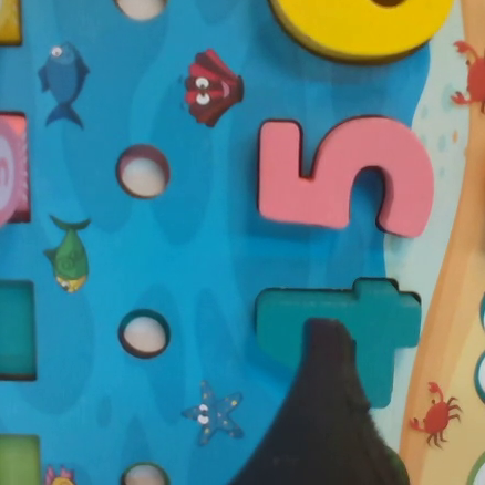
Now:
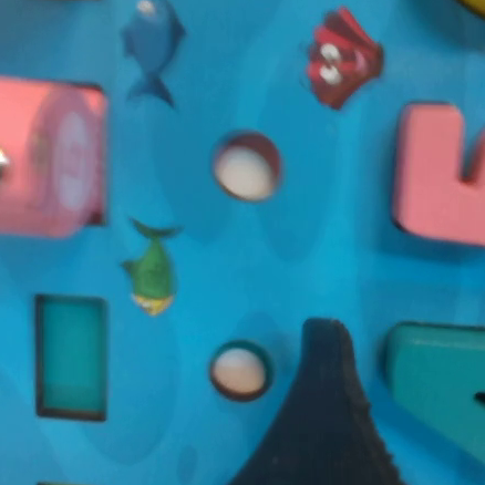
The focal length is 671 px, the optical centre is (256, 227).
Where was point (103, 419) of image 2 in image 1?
[34, 379]
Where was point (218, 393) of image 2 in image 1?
[127, 353]
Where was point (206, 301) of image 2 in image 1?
[115, 280]
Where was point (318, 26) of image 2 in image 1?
[192, 63]
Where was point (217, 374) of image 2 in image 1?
[126, 338]
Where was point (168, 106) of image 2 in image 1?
[79, 128]
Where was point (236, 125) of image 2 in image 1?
[132, 140]
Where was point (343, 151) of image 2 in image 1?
[217, 158]
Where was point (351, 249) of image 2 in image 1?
[227, 234]
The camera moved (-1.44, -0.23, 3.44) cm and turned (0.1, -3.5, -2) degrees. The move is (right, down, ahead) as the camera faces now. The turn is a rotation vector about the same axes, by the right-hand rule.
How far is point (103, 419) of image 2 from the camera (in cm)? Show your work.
Same point in image 1: (34, 379)
Lens distortion: small
Corrected for the turn = (34, 379) rotated by (-0.1, 3.5, 2) degrees = (73, 370)
Disparity in y = 370 − 419 = -49 px
Pixels from centre = 370 − 227 = 143 px
Depth = (focal length × move down − pixels from centre × move ahead) / disparity = (671 × (-0.23) − 143 × 3.44) / (-49) = (-154.33 − 491.92) / (-49) = -646.25 / (-49) = 13.2 cm
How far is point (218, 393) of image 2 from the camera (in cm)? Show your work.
Same point in image 1: (127, 353)
Lens distortion: small
Corrected for the turn = (127, 353) rotated by (-0.1, 3.5, 2) degrees = (165, 349)
Disparity in x = 165 − 218 = -53 px
Pixels from centre = 165 − 256 = -91 px
Depth = (focal length × move right − pixels from centre × move ahead) / disparity = (671 × (-1.44) − (-91) × 3.44) / (-53) = (-966.24 − (-313.04)) / (-53) = -653.2 / (-53) = 12.3 cm
